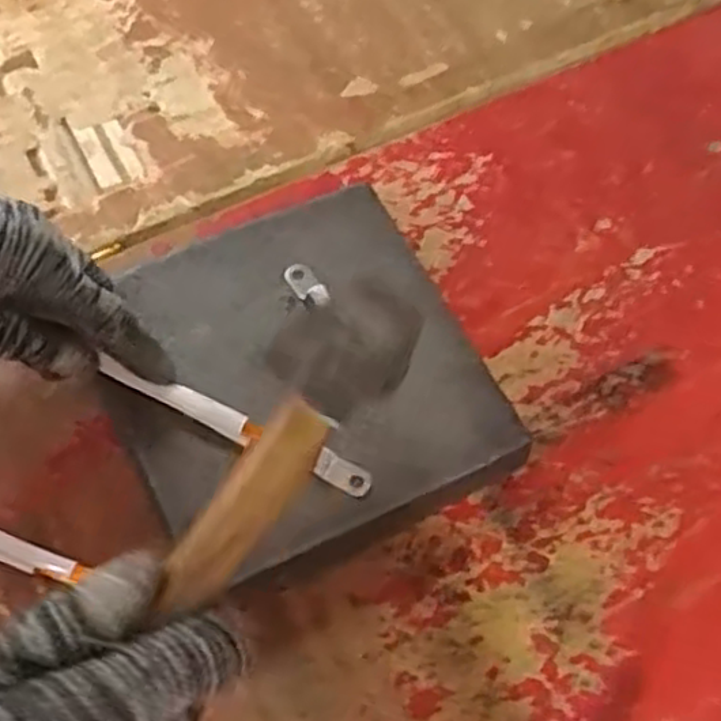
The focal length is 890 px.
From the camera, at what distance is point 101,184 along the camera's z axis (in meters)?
0.48

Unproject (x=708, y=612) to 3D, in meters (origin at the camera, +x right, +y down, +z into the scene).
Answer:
(0.153, 0.111, 0.405)

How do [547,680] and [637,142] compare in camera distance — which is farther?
[637,142]

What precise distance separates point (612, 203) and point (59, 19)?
35.3 cm

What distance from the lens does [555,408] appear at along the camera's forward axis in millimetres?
442

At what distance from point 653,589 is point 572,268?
17.0cm

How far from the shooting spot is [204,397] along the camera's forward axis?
0.39 meters

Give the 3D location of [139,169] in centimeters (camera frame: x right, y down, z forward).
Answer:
(-12.3, -10.6, 48.4)

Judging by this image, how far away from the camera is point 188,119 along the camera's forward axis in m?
0.51

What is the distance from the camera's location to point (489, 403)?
41.2 cm

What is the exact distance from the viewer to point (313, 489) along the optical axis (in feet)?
1.25

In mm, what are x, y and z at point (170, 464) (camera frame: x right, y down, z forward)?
(-84, 46, 387)

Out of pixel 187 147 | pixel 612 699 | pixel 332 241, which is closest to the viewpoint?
pixel 612 699

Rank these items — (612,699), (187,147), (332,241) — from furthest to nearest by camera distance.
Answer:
(187,147)
(332,241)
(612,699)

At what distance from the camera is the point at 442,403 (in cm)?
40.9

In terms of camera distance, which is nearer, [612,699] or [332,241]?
[612,699]

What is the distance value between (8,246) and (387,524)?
8.05 inches

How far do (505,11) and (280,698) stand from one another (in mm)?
420

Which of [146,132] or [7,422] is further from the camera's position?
[146,132]

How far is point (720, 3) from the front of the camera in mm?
577

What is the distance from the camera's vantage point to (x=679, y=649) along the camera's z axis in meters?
0.40

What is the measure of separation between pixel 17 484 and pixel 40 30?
0.970ft

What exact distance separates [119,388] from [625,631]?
9.73 inches
